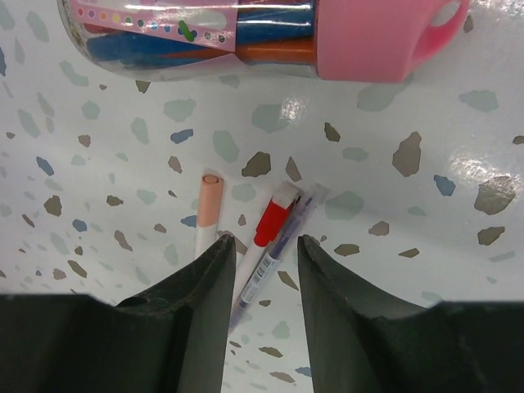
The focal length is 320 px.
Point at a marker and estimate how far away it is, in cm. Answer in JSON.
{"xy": [211, 184], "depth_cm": 17.8}
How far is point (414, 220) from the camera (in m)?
0.158
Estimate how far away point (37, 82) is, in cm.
19.5
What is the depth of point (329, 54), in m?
0.097
